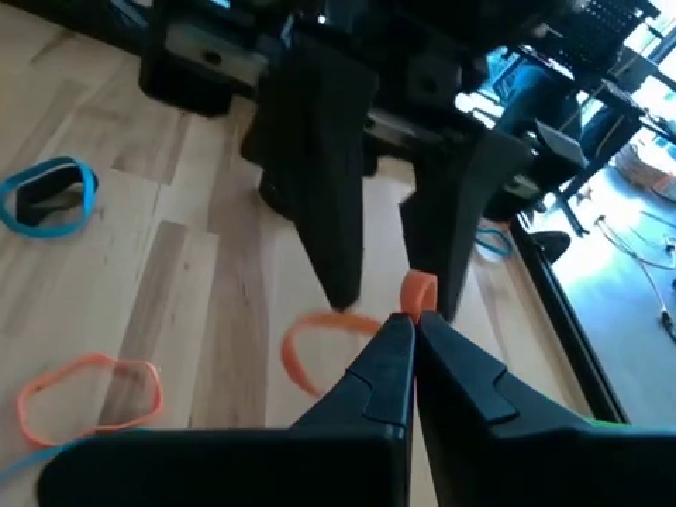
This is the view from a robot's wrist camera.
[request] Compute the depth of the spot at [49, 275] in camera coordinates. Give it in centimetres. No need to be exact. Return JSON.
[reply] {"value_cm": 28}
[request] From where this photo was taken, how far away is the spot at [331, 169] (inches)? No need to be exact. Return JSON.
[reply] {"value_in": 6}
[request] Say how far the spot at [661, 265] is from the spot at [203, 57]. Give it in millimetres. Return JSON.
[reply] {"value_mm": 3829}
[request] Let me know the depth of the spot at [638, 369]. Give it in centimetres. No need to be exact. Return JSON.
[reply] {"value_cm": 210}
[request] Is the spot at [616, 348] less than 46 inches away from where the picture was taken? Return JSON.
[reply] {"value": false}
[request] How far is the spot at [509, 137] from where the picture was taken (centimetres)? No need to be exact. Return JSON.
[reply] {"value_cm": 17}
